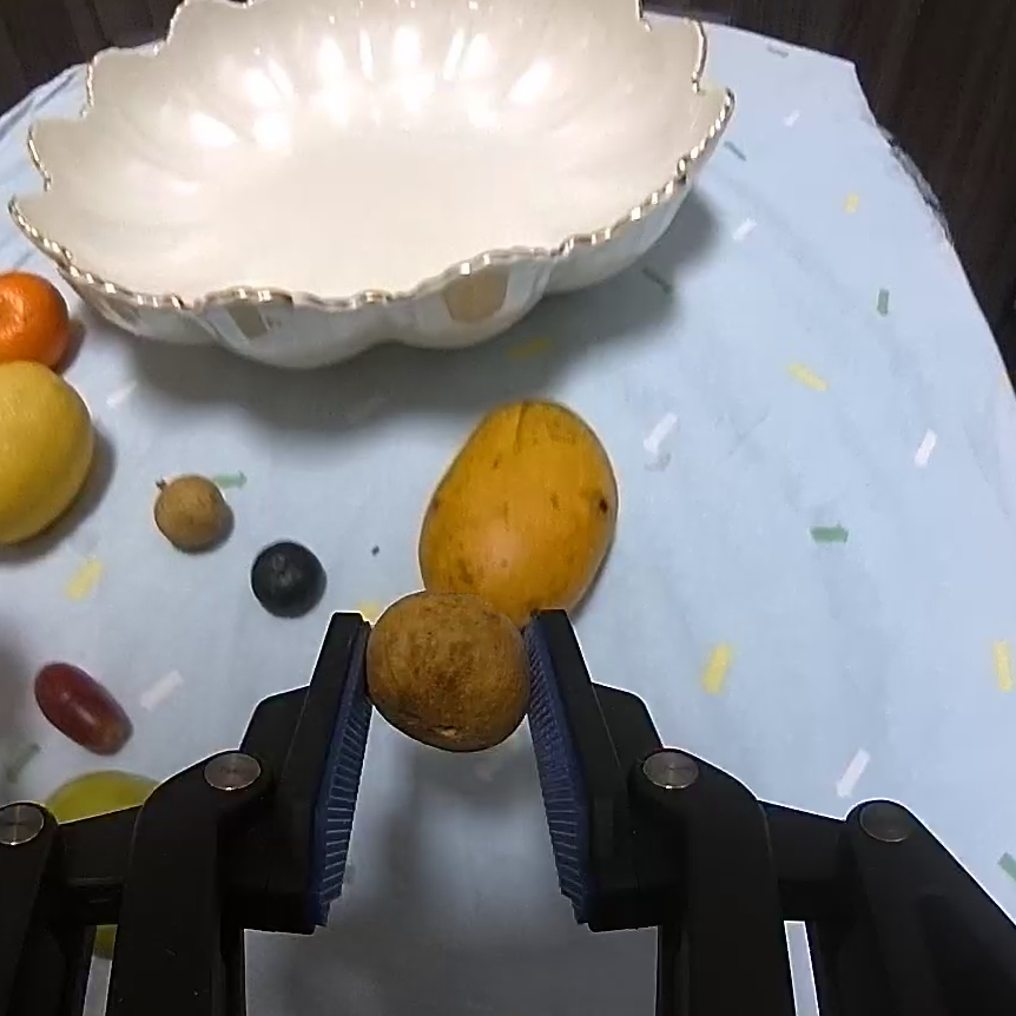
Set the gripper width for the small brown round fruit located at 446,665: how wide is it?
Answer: 25 mm.
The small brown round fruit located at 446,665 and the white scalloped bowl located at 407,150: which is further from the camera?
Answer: The white scalloped bowl.
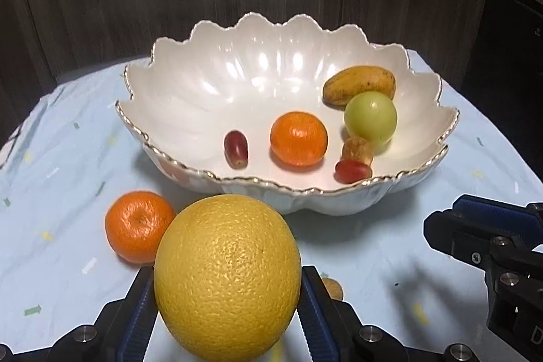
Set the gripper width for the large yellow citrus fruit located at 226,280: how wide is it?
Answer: 50 mm.
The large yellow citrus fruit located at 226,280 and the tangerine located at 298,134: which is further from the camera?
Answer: The tangerine.
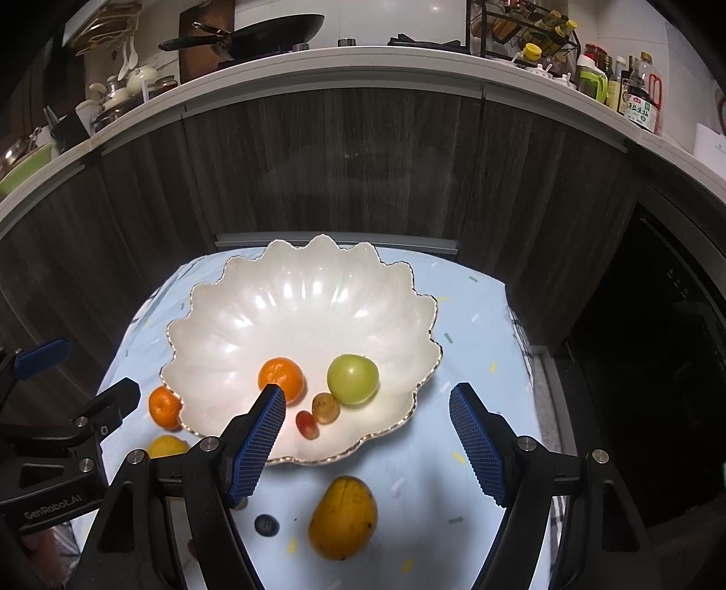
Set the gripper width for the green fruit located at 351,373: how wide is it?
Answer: 47 mm.
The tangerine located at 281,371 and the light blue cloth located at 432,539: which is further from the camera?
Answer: The tangerine.
